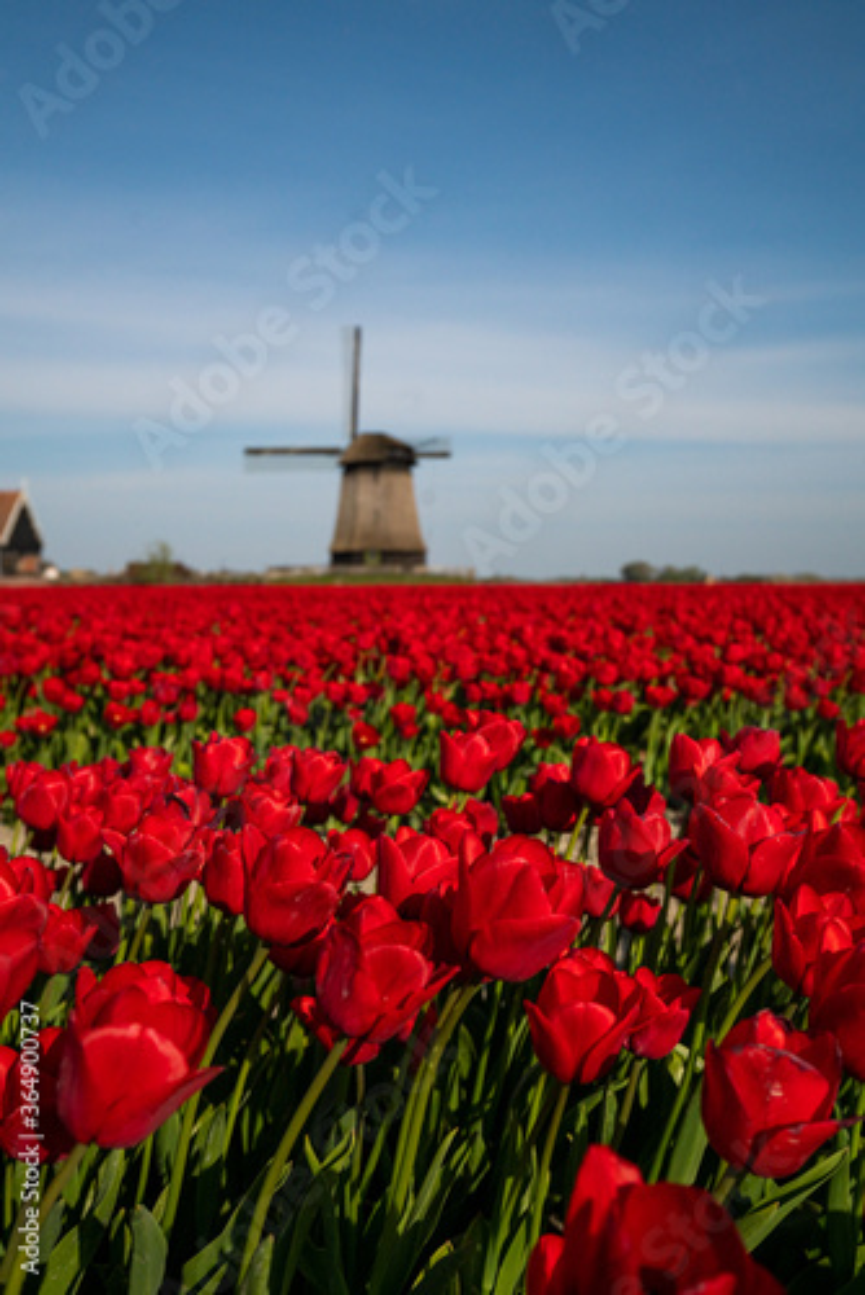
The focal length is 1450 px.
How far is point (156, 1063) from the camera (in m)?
0.508
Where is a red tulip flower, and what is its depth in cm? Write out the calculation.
Position in the image: (130, 1052)
Edge pixels: (89, 1140), (169, 967)
Apparent size = sqrt((169 - 89)^2 + (1140 - 967)^2) = 191 px
True size ≈ 6.7 cm
Depth = focal length * true size / apparent size = 1450 * 6.7 / 191 = 50.9 cm
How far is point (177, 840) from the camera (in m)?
0.751
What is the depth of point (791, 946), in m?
0.635
